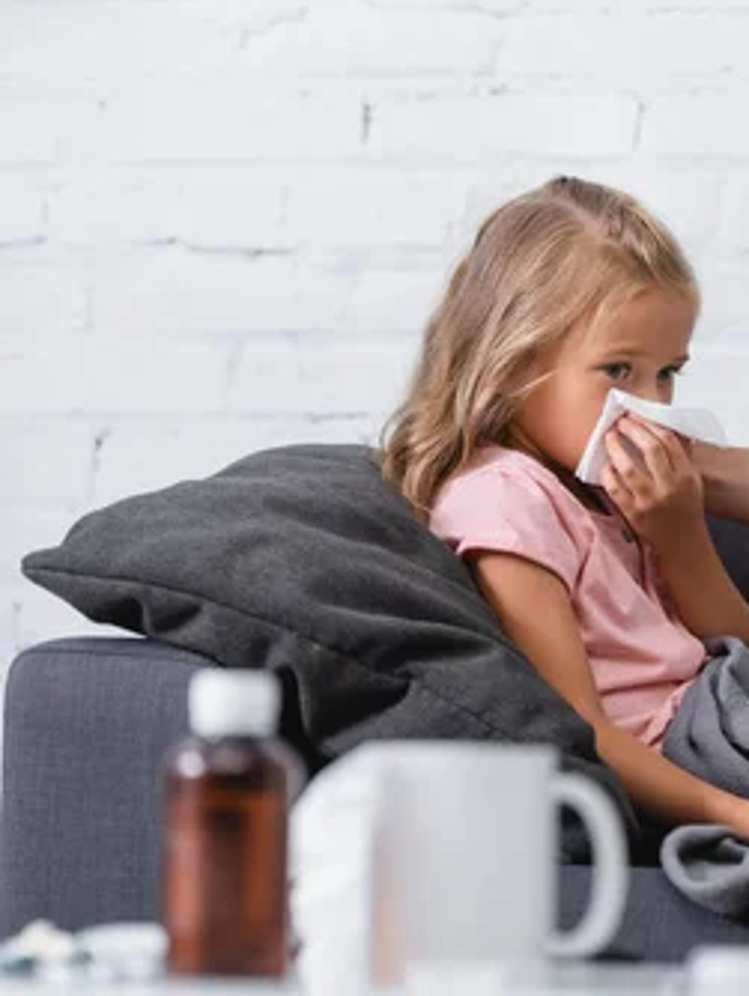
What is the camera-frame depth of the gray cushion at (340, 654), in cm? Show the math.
Opposite edges: (122, 501), (635, 830)
Real size across the view: about 31.9 cm
Apparent size = sqrt((635 - 122)^2 + (830 - 501)^2) = 609 px
Focal length: about 4530 px
Distance = focal length * real size / apparent size = 4530 * 31.9 / 609 = 237.3 cm
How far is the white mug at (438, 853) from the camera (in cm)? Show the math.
Opposite edges: (290, 868), (629, 868)
Real size across the view: about 12.3 cm
Apparent size = 629 - 290 = 339 px
Distance = focal length * real size / apparent size = 4530 * 12.3 / 339 = 164.4 cm
